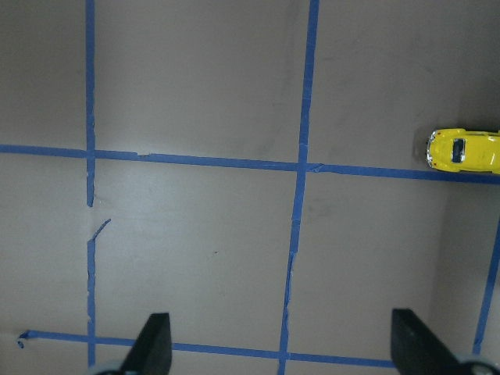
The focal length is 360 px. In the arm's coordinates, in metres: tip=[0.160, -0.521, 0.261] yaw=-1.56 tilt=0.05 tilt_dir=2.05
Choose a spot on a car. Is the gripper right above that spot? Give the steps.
Car: pixel (455, 150)
Spot straight below the gripper: (272, 211)
Offset right in the image: about 0.195 m
Offset up in the image: about 0.068 m
Image right, in the arm's axes = (cos(yaw), sin(yaw)) = (cos(-1.56), sin(-1.56)) = (0.011, -1.000)
Image up, in the arm's axes = (-sin(yaw), cos(yaw)) = (1.000, 0.011)
Move = offset right * image right + offset up * image up = 0.195 * (0.011, -1.000) + 0.068 * (1.000, 0.011) = (0.070, -0.194) m
Target = tip + move = (0.160, -0.521) + (0.070, -0.194) = (0.230, -0.715) m
Distance to move = sqrt(0.070^2 + (-0.194)^2) = 0.206 m
Lined up (within 0.02 m)? 0.206 >= 0.02, so no
